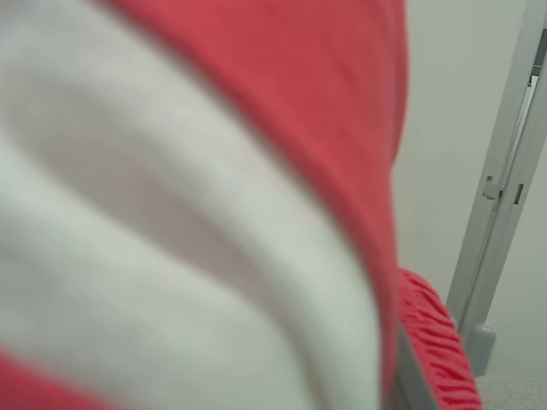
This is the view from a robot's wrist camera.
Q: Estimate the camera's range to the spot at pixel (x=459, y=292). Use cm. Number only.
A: 82.0
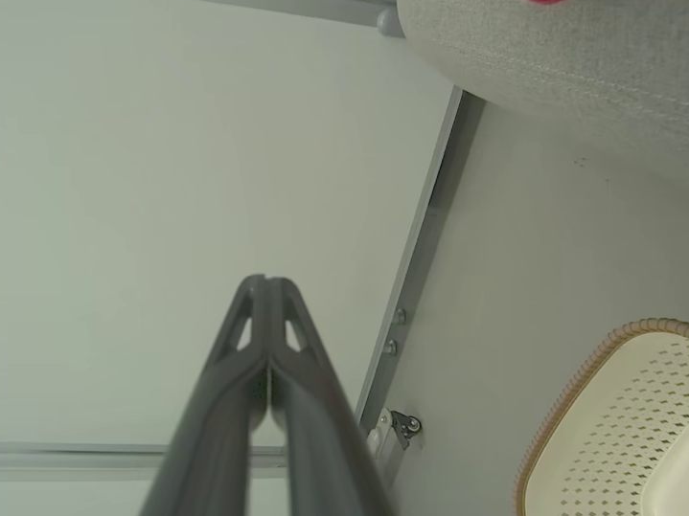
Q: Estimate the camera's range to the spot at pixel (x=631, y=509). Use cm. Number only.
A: 53.6
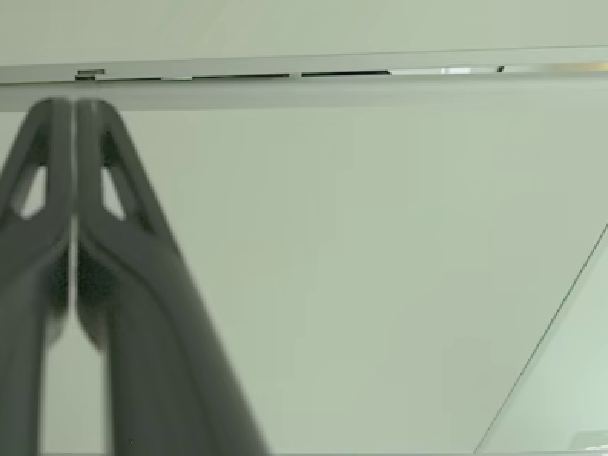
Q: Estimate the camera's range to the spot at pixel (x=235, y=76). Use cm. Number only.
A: 94.0
